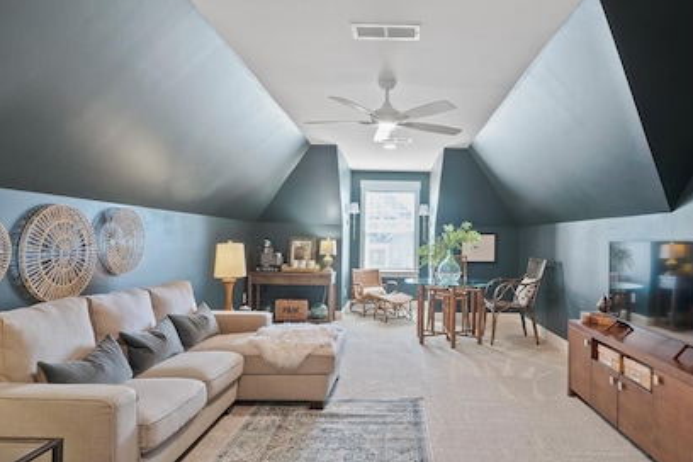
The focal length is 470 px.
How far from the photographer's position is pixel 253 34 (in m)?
3.46

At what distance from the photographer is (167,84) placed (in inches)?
140

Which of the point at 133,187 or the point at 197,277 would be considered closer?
the point at 133,187

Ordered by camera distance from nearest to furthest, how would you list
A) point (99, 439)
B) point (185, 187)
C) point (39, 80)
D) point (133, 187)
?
1. point (99, 439)
2. point (39, 80)
3. point (133, 187)
4. point (185, 187)

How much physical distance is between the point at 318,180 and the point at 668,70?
5260mm

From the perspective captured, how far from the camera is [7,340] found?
2.58m

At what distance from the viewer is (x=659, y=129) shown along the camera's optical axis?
9.87 ft

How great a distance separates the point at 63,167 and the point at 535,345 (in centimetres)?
524

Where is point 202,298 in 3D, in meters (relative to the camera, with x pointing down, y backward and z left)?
(0.82, -5.88, 1.68)

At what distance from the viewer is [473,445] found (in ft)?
9.67

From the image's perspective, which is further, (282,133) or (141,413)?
(282,133)

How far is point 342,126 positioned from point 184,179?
6.74 feet

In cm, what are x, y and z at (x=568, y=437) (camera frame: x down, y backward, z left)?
(142, -301, -153)

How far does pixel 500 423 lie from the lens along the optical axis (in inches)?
129

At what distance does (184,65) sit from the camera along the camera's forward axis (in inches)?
138

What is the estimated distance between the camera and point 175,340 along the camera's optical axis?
3.70 metres

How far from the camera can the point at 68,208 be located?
3498 millimetres

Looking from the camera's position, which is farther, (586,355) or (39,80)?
(586,355)

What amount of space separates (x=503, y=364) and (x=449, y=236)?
2012 mm

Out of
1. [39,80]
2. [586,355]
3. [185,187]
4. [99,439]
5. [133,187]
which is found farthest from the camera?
[185,187]

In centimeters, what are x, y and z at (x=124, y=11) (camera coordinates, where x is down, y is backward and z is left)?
(-120, -275, 118)

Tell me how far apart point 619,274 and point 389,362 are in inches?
97.9

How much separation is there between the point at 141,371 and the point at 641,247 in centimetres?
367
